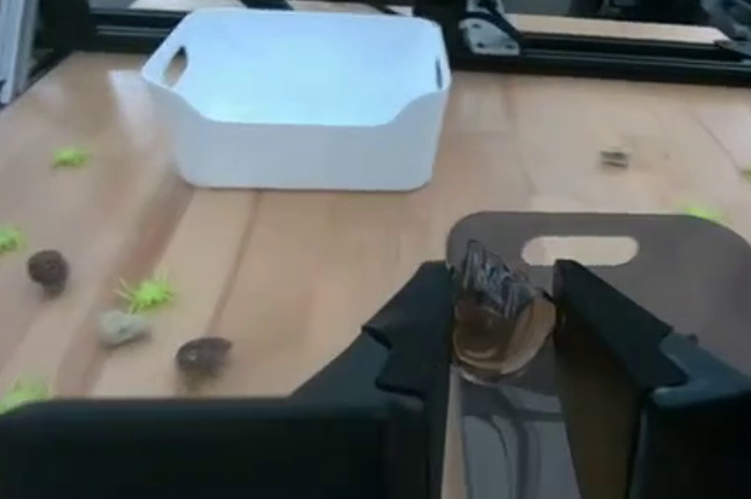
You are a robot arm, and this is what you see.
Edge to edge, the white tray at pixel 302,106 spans 18.3 cm.
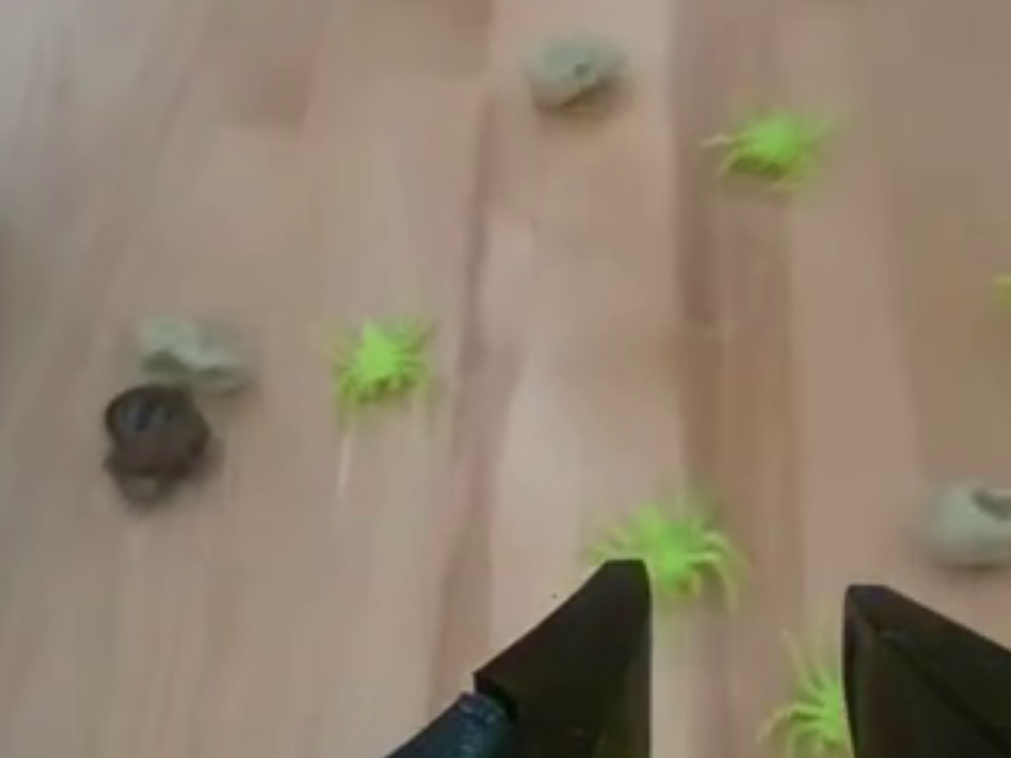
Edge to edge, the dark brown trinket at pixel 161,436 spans 2.1 cm.
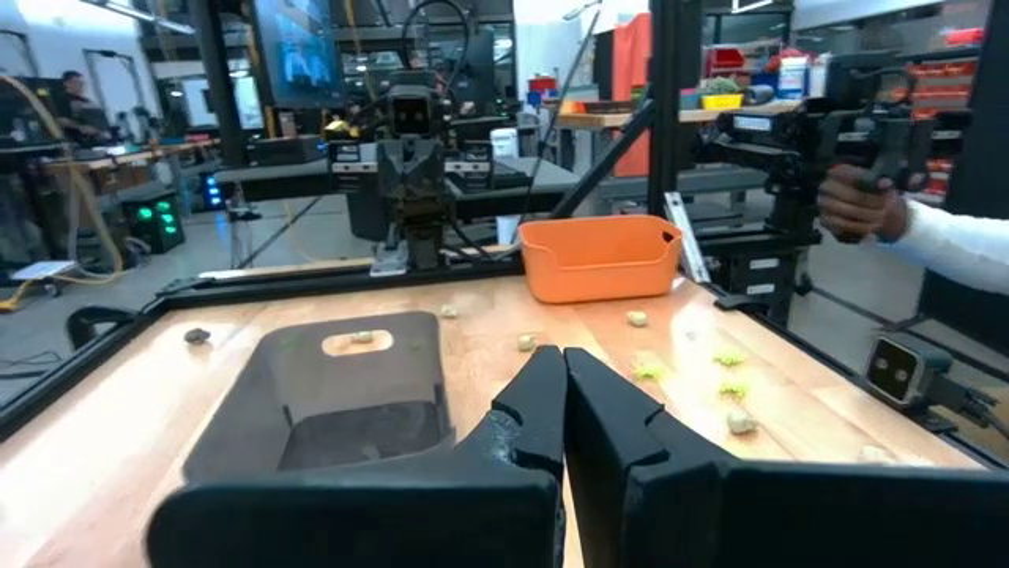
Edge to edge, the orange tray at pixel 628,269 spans 19.3 cm.
